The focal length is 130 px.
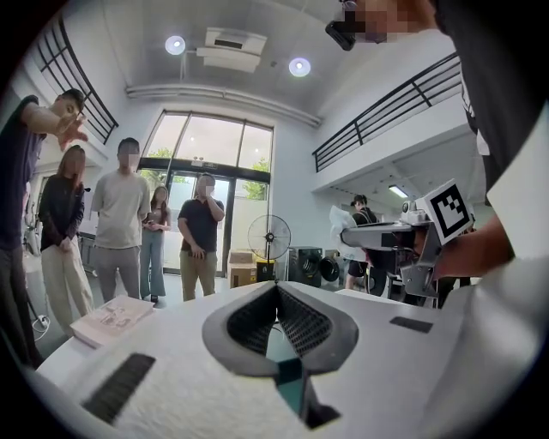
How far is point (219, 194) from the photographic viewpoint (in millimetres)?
3096

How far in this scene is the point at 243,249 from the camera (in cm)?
316.2

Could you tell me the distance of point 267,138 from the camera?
376.5 cm

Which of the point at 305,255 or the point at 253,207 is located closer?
the point at 305,255

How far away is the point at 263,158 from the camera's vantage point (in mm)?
3638

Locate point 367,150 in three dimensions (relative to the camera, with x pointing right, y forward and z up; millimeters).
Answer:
(1852, 2099, 1362)

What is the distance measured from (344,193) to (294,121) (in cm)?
312.3

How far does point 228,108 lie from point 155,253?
4.131 meters

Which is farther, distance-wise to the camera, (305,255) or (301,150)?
(301,150)

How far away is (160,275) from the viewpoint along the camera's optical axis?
1448 millimetres

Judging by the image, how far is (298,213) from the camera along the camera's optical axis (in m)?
3.592

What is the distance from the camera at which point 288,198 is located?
3.527m

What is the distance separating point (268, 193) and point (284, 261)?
1857 millimetres

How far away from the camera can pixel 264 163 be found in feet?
11.909

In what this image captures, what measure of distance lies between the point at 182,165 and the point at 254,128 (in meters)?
2.472

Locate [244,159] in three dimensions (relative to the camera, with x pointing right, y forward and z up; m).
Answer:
(-0.849, 3.416, 1.674)

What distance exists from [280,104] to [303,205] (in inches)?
128.31

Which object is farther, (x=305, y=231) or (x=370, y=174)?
(x=305, y=231)

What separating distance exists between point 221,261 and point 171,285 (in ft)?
4.061

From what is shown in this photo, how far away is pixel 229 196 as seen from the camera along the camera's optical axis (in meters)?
3.154

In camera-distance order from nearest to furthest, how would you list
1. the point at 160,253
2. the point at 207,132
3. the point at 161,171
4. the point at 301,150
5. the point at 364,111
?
the point at 160,253 < the point at 364,111 < the point at 161,171 < the point at 207,132 < the point at 301,150

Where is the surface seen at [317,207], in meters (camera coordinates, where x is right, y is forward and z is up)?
(1.313, 3.860, 0.346)

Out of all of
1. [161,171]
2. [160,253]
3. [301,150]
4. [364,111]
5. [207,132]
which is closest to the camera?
[160,253]
